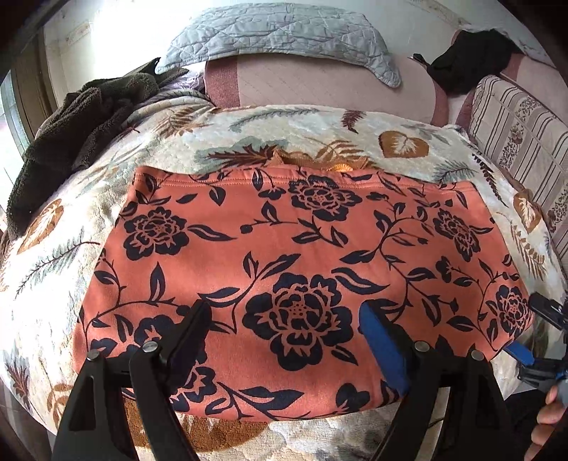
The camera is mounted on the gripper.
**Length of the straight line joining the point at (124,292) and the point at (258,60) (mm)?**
582 mm

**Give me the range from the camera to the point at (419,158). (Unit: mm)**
346 mm

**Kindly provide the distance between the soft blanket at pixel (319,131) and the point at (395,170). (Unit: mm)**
158 mm

